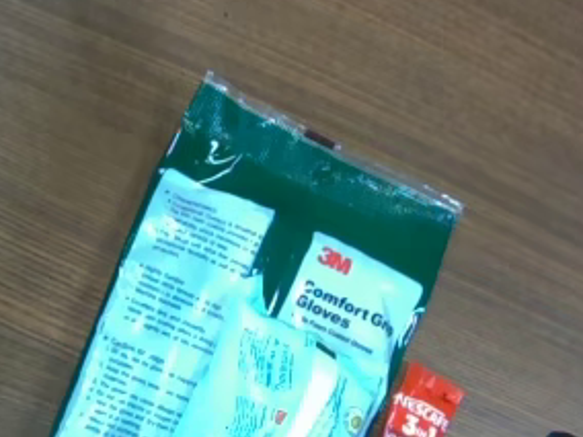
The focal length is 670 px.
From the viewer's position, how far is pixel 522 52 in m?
0.378

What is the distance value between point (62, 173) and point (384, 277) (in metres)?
0.152

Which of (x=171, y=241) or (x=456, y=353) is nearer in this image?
(x=171, y=241)

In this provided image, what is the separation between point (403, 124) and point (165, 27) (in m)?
0.127

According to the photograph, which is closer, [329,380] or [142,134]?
[329,380]

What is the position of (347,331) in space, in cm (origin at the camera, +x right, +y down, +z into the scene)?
(2.4, 5.0, 30.1)

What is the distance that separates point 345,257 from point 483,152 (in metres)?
0.104

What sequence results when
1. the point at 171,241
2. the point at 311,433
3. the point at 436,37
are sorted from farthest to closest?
1. the point at 436,37
2. the point at 171,241
3. the point at 311,433

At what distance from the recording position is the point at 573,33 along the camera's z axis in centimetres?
39.2

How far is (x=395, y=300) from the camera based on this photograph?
1.026 ft

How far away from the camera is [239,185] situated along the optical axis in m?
0.293

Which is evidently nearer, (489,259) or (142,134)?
(142,134)

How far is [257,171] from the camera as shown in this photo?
0.975ft

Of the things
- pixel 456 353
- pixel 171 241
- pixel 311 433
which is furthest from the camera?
pixel 456 353

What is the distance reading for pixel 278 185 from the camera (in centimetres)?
29.9

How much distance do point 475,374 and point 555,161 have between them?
0.121 m

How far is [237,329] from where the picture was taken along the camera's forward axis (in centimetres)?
25.7

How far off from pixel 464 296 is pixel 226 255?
0.127 meters

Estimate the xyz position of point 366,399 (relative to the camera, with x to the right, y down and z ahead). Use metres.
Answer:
(0.030, 0.075, 0.283)

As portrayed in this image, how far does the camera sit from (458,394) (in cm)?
32.4

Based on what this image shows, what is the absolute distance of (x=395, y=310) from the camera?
312 millimetres

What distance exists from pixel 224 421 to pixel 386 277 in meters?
0.105

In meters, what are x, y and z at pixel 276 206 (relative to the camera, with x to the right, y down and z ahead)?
(-0.008, -0.005, 0.297)
